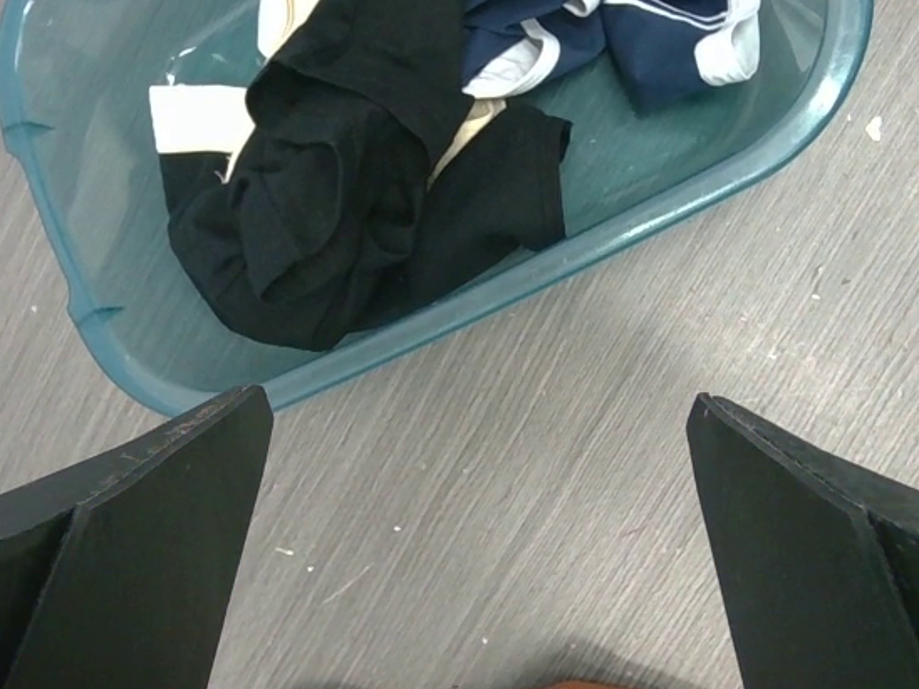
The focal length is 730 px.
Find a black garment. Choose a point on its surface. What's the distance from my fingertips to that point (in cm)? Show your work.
Where the fingertips would meet: at (473, 410), depth ≈ 14.9 cm
Black garment: at (316, 247), depth ≈ 28.2 cm
Ahead = object depth − fingertip depth = 28.2 − 14.9 = 13.3 cm
Right of the fingertips ≈ -6.3 cm
Down from the fingertips ≈ -4.7 cm
Straight-line distance = √(ahead² + right² + down²) = √(13.3² + (-6.3)² + (-4.7)²) = 15.4 cm
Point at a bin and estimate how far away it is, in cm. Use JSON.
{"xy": [128, 12], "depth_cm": 37.0}
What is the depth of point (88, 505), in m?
0.085
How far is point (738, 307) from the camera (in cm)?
35.0
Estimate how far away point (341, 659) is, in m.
0.390
